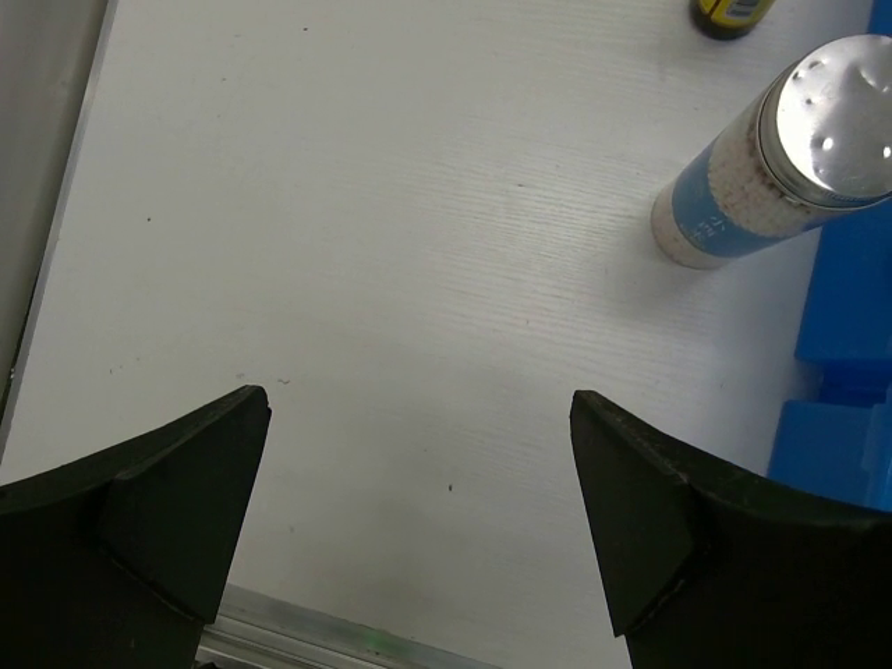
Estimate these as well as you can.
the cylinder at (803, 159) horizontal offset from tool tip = right by 0.132 m
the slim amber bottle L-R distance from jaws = right by 0.175 m
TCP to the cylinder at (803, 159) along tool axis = 0.086 m
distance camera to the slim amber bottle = 0.323 m
